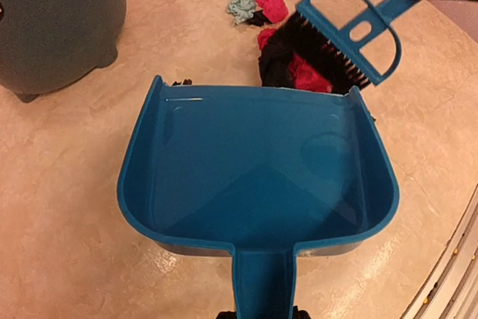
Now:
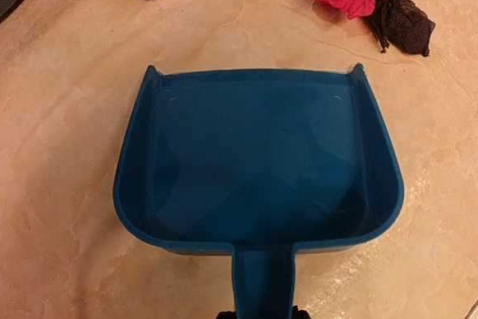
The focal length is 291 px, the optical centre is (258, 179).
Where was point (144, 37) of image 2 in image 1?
hidden
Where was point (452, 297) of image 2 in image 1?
[391, 296]
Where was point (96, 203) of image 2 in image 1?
hidden
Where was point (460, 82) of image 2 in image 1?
[393, 158]
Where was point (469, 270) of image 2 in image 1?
[402, 279]
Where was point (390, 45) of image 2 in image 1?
hidden
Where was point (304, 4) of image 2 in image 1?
hidden
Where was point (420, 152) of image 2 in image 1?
hidden
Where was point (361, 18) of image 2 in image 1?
hidden
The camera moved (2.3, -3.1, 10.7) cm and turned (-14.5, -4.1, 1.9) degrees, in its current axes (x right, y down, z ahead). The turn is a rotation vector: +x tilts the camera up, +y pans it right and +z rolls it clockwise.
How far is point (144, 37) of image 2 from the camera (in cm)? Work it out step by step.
Same point in image 1: hidden, so can't triangulate
Depth ≈ 16.5 cm
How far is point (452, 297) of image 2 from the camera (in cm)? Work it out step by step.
Same point in image 1: (391, 296)
Lens distortion: too large to triangulate
Depth ≈ 14.9 cm
